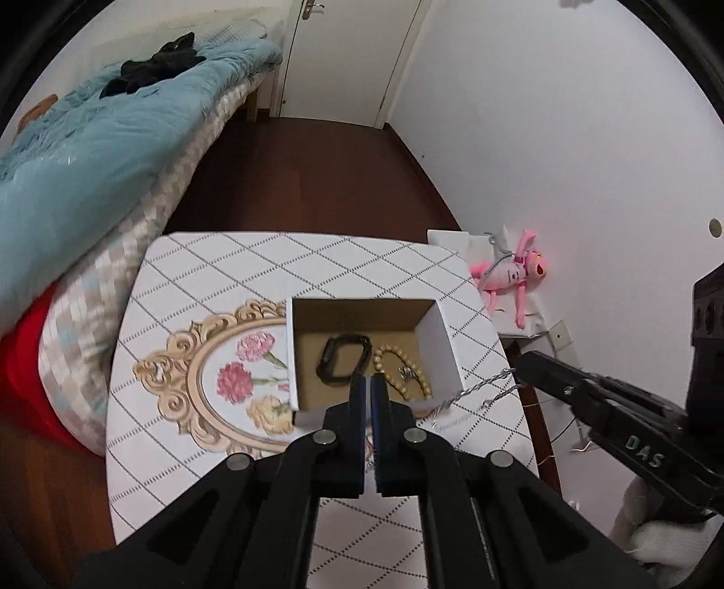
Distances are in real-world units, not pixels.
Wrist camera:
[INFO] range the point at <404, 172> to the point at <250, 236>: 146 centimetres
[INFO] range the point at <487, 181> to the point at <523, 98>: 42 centimetres
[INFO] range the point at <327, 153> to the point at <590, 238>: 145 centimetres
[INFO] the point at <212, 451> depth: 23 centimetres
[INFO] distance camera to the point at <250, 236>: 40 centimetres
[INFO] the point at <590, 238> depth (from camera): 60 centimetres
